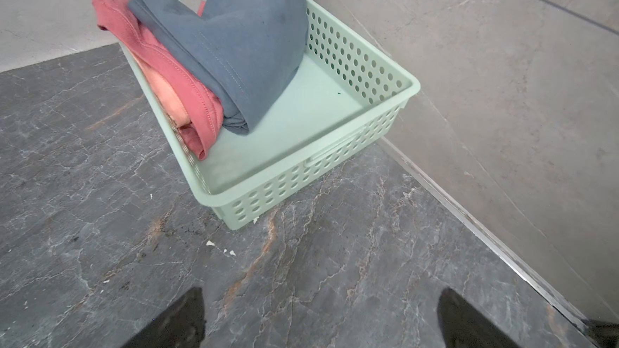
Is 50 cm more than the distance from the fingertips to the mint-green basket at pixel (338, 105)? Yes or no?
Yes.
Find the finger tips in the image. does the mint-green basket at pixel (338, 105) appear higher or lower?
Higher.
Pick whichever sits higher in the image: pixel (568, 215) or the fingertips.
Pixel (568, 215).
